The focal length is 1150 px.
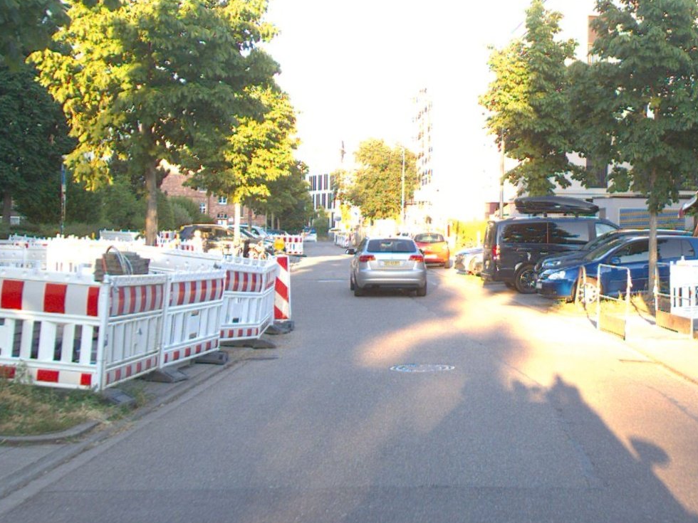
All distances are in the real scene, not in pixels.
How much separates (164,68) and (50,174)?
22926 millimetres

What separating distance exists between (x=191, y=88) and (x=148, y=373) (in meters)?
9.22

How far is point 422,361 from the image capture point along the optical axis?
14424 mm

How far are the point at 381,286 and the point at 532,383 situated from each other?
1498cm

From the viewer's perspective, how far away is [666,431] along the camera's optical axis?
9.16 metres

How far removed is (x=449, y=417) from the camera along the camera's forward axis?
977cm

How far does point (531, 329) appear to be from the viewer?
19118mm

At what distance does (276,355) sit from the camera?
15.6 metres

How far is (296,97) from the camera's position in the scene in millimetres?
46436

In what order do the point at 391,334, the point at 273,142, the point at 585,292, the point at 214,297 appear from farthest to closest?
the point at 273,142
the point at 585,292
the point at 391,334
the point at 214,297

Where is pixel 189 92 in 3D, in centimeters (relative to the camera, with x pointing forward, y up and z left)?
(2067, 284, 279)

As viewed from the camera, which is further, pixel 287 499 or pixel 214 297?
pixel 214 297

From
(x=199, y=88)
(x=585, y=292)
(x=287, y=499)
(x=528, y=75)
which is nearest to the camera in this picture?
(x=287, y=499)

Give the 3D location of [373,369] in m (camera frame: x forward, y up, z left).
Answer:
(13.58, -1.21, -0.29)

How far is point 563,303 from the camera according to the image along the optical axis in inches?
945

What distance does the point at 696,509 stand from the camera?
21.1 ft

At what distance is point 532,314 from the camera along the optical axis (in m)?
22.5

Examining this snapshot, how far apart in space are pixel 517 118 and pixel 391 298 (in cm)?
963

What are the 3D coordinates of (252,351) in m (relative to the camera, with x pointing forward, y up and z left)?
(15.98, -1.17, 1.29)

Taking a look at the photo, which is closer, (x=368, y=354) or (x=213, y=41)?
(x=368, y=354)

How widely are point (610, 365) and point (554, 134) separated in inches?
809

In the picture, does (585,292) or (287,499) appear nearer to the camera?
(287,499)

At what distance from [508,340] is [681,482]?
32.2 ft
